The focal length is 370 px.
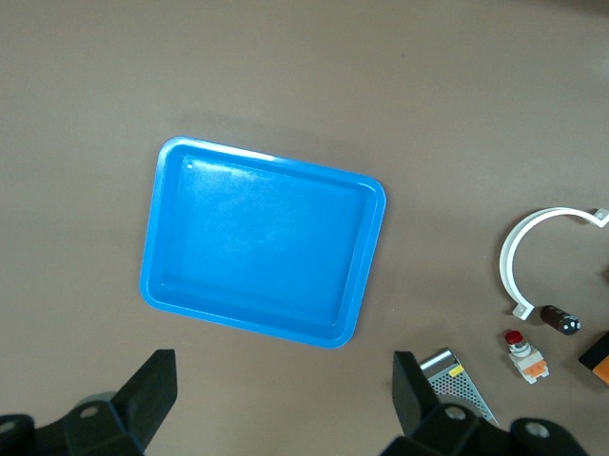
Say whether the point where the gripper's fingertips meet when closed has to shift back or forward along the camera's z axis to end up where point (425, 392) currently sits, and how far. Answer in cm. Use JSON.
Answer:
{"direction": "back", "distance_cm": 4.7}

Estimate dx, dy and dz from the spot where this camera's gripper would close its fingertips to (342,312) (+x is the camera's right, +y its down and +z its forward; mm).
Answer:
(63, 61, 403)

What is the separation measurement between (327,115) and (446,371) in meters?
0.420

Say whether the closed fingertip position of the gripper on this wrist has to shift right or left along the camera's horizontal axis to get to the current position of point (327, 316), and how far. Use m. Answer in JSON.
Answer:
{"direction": "right", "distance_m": 0.042}

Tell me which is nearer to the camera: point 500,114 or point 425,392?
point 425,392

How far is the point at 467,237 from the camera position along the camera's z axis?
1.823 feet

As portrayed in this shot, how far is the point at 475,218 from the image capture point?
1.807 feet

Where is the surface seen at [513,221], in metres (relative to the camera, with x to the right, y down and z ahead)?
(0.308, -0.015, 0.549)

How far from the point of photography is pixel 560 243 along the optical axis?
21.67 inches

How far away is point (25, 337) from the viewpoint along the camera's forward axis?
0.607 meters

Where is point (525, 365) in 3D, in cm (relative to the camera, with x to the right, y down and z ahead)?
(32.9, 20.2, 55.2)

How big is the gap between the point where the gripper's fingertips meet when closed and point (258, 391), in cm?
49.0

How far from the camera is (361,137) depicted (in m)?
0.540

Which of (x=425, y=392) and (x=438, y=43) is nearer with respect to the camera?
(x=425, y=392)

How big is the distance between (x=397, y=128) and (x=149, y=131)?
14.48 inches

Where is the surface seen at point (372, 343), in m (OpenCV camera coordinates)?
(0.103, 0.177, 0.586)

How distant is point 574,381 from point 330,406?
1.280 ft

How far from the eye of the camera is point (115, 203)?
1.867ft

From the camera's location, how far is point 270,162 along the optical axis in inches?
20.61

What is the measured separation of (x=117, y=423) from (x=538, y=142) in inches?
23.92

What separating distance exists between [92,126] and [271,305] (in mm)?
385

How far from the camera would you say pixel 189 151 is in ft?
1.768

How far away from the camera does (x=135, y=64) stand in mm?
537

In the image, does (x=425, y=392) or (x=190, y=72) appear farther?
(x=190, y=72)

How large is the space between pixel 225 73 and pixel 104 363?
1.658 ft
